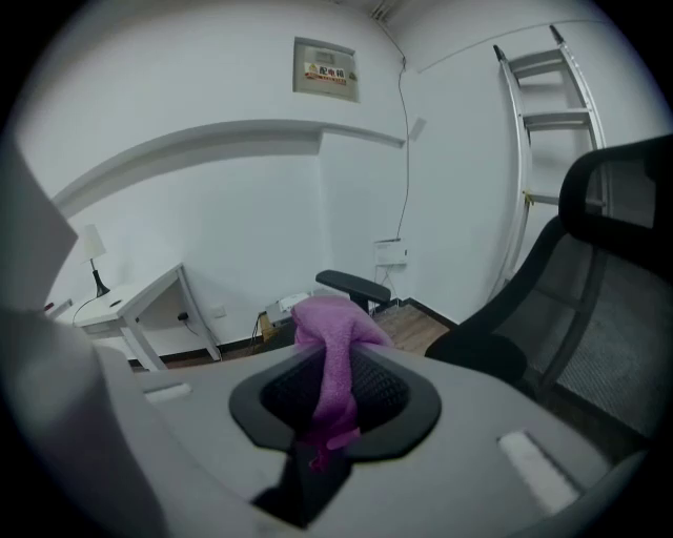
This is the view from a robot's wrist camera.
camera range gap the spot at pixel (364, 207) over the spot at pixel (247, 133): 386 mm
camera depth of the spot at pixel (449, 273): 982 mm
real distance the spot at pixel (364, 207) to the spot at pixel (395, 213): 278 mm
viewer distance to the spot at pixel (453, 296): 987 mm
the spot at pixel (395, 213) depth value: 1149 mm
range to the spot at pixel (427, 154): 887 mm
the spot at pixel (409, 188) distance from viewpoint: 1074 mm
